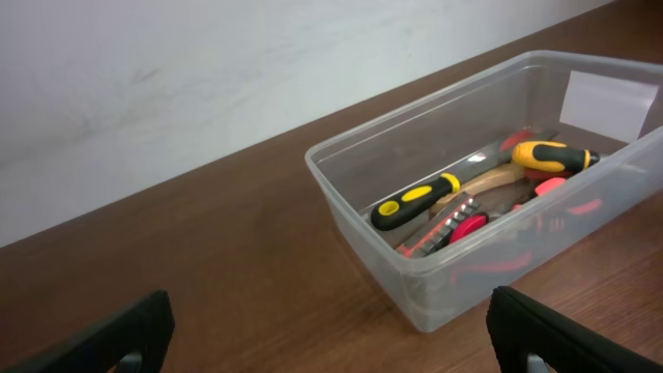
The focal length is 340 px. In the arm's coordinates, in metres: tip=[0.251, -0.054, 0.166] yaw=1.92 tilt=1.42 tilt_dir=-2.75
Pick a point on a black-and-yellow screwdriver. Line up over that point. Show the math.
Black-and-yellow screwdriver: pixel (546, 155)
Where the gripper would land: below the picture
Error right in the picture ≈ 0.189 m
Error up in the picture ≈ 0.236 m
Picture right, in the arm's axes = (cos(yaw), sin(yaw)) = (cos(1.92), sin(1.92)) = (-0.342, 0.940)
Picture up, in the arm's axes = (-sin(yaw), cos(yaw)) = (-0.940, -0.342)
Move = error right · picture right + error up · picture up = 0.189 · (-0.342, 0.940) + 0.236 · (-0.940, -0.342) = (-0.286, 0.097) m
Goal = tip + move = (0.251, -0.054) + (-0.286, 0.097) = (-0.035, 0.043) m
Length of the move = √((-0.286)² + 0.097²) = 0.302 m
Lined up before moving (within 0.02 m)? 0.302 ≥ 0.02, so no
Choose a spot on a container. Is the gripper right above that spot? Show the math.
Container: pixel (544, 91)
Where the gripper would land: below the picture
Error right in the picture ≈ 0.234 m
Error up in the picture ≈ 0.337 m
Picture right, in the arm's axes = (cos(yaw), sin(yaw)) = (cos(1.92), sin(1.92)) = (-0.342, 0.940)
Picture up, in the arm's axes = (-sin(yaw), cos(yaw)) = (-0.940, -0.342)
Move = error right · picture right + error up · picture up = 0.234 · (-0.342, 0.940) + 0.337 · (-0.940, -0.342) = (-0.397, 0.105) m
Goal = tip + move = (0.251, -0.054) + (-0.397, 0.105) = (-0.146, 0.051) m
Length of the move = √((-0.397)² + 0.105²) = 0.411 m
Lined up (within 0.02 m)? 0.411 ≥ 0.02, so no
